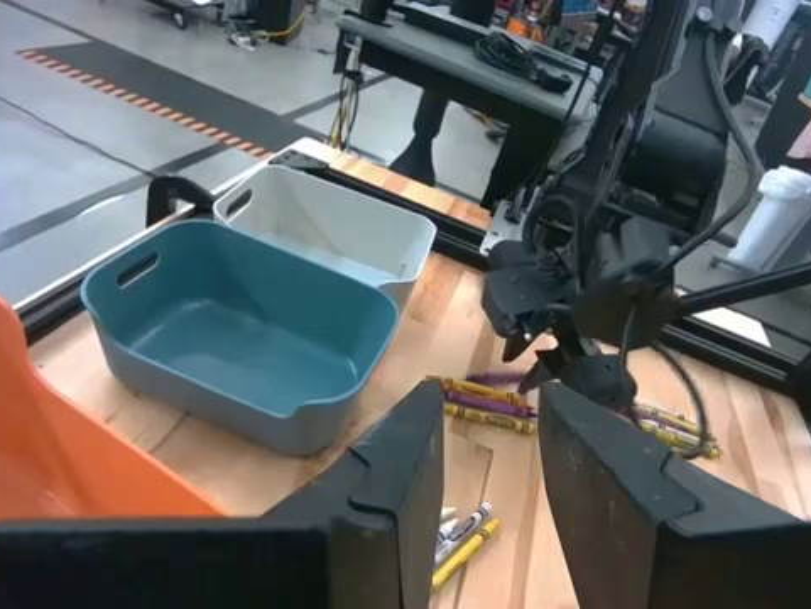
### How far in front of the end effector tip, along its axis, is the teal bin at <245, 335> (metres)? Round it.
0.34 m

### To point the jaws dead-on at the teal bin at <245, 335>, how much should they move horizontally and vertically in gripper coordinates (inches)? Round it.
7 in left, 5 in down

